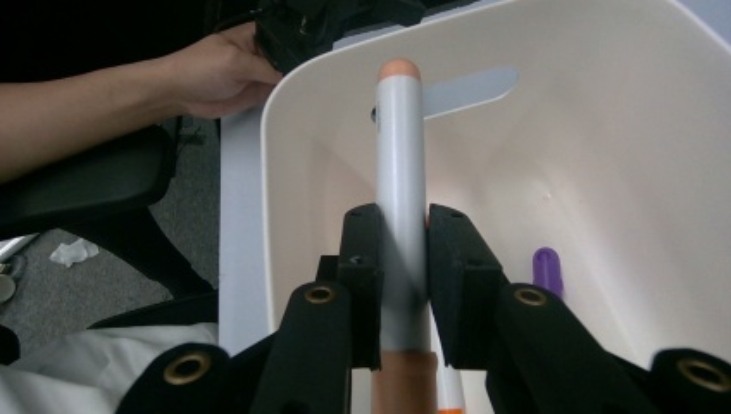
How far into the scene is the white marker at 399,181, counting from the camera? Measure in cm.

11.0 cm

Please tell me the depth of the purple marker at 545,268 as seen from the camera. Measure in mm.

232 mm

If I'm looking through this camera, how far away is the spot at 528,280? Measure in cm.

24.2 cm

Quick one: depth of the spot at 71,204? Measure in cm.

30.4 cm

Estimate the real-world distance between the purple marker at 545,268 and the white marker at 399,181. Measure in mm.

166 mm

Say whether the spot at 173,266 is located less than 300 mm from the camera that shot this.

Nope

